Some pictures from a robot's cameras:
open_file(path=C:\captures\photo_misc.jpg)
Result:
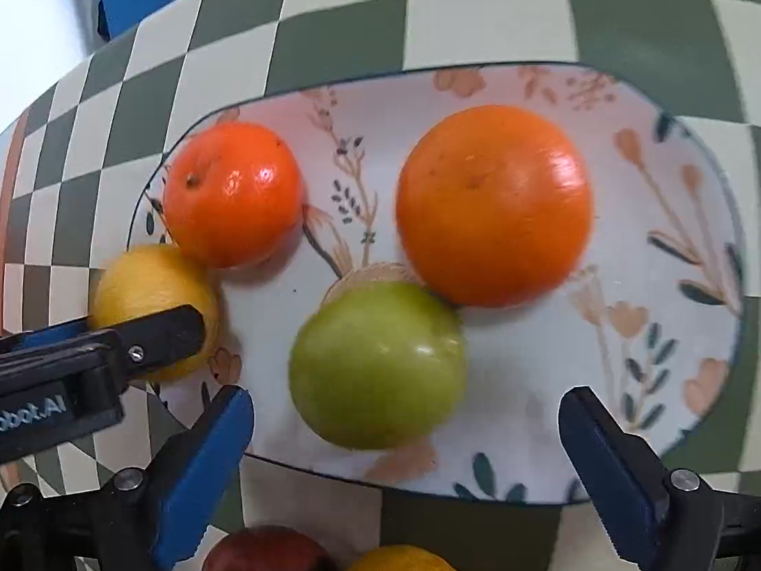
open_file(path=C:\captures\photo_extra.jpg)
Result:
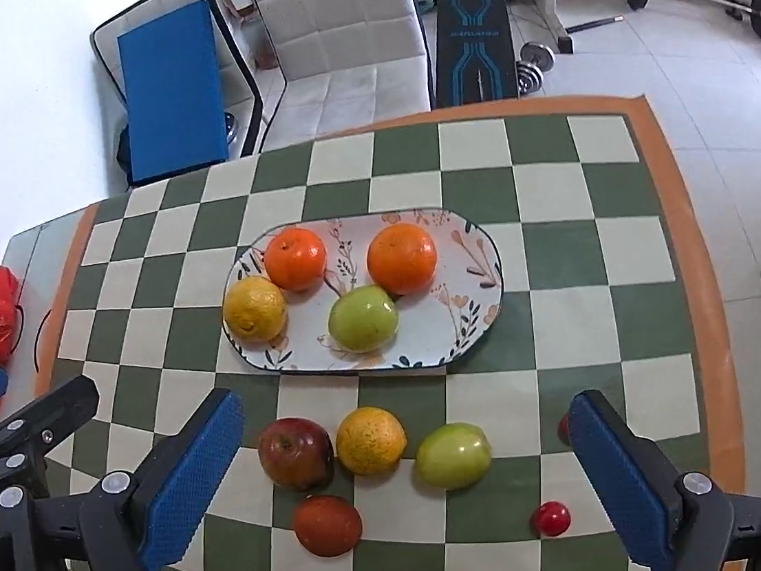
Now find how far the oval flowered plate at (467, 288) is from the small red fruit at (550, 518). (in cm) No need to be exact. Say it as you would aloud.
Twenty-two centimetres.
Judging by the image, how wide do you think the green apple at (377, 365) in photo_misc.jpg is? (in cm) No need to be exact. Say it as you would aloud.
Five centimetres.
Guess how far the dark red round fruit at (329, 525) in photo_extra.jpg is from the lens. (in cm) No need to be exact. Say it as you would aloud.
Twenty-eight centimetres.
